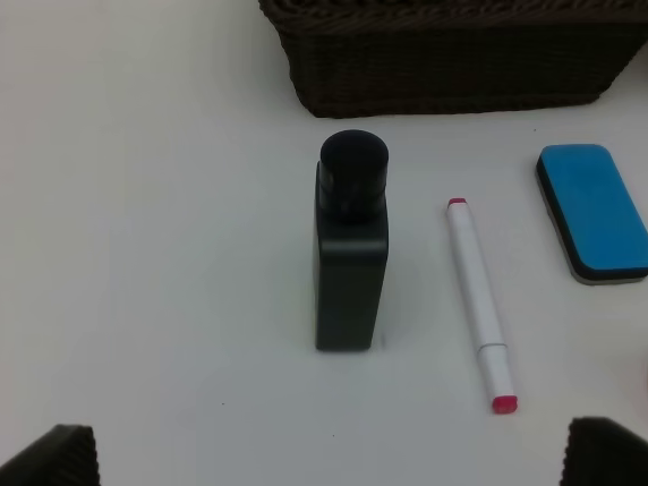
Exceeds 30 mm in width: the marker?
no
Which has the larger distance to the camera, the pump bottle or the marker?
the marker
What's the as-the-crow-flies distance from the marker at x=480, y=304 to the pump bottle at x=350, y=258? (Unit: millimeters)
124 mm
